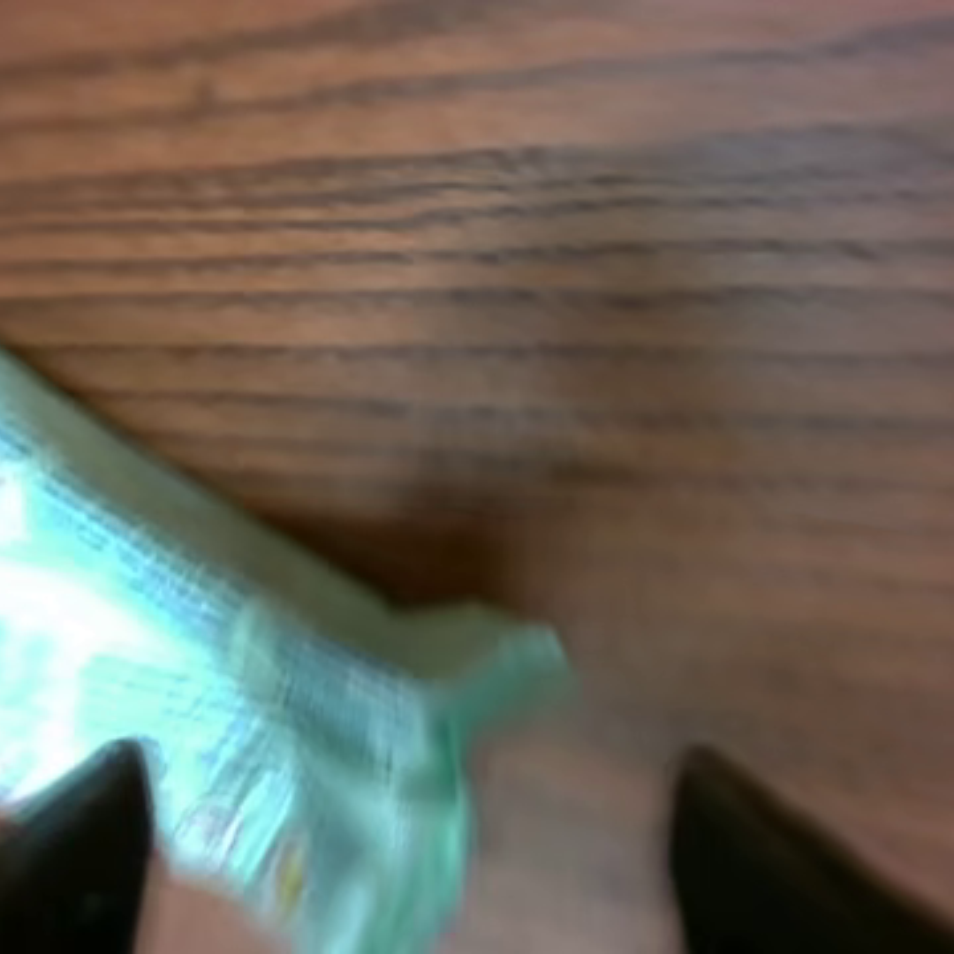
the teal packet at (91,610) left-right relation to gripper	Left.
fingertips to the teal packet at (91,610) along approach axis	66 mm.
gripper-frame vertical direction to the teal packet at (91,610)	Down.
